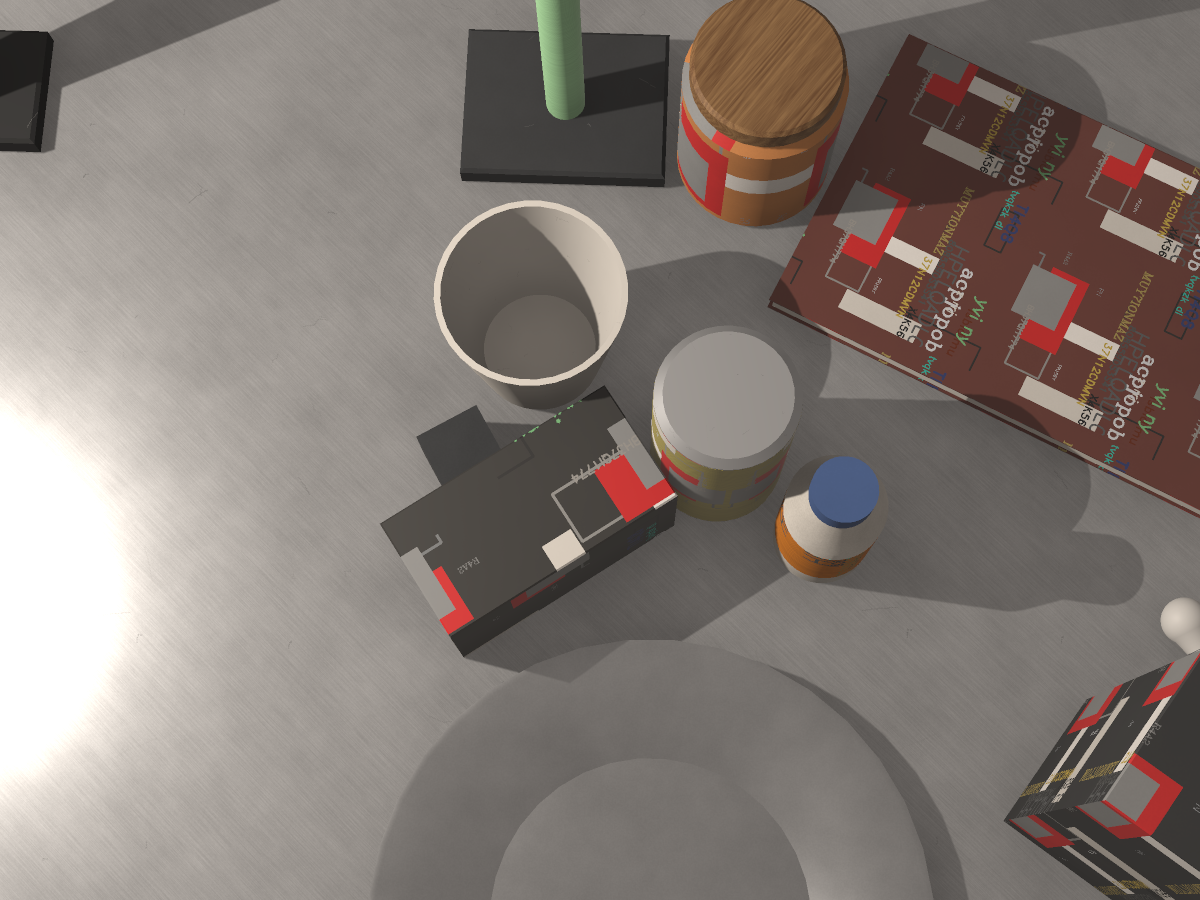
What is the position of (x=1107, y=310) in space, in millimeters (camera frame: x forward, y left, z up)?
(931, -256, 70)

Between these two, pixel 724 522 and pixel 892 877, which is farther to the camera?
pixel 724 522

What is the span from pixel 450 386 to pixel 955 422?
25.6 centimetres

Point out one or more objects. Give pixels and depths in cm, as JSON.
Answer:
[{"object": "can", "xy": [724, 420], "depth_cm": 80.8}, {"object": "cube", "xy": [458, 444], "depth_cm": 89.9}]

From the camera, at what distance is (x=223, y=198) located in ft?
3.17

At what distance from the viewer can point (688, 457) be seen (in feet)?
2.65

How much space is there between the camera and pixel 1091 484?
0.92 metres

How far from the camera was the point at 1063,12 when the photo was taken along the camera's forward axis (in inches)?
38.73

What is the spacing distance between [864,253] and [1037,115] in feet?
0.39

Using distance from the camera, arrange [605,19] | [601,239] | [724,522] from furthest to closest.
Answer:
[605,19]
[724,522]
[601,239]

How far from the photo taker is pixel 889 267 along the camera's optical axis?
3.078 ft

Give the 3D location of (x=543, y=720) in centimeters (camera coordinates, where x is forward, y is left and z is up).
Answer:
(88.7, 2.7, -13.0)

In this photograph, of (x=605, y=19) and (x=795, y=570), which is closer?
(x=795, y=570)

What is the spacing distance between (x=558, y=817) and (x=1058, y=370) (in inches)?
13.06

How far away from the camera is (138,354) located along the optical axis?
946mm

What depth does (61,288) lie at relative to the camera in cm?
95.5

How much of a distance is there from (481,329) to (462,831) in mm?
248

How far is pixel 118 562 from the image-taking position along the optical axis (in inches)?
36.26
